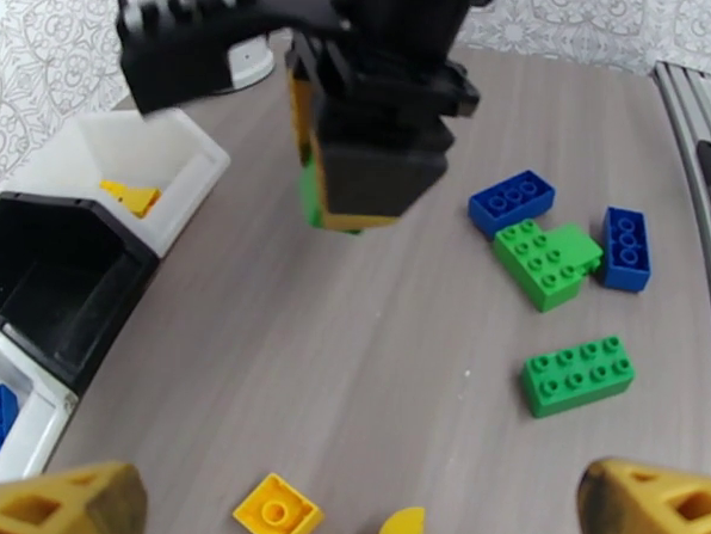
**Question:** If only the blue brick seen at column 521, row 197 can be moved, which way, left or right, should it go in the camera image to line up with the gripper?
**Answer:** Left

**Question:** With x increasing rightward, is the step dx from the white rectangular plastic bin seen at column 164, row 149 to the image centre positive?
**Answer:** Yes

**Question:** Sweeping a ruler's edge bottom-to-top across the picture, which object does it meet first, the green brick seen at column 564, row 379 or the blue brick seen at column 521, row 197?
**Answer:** The green brick

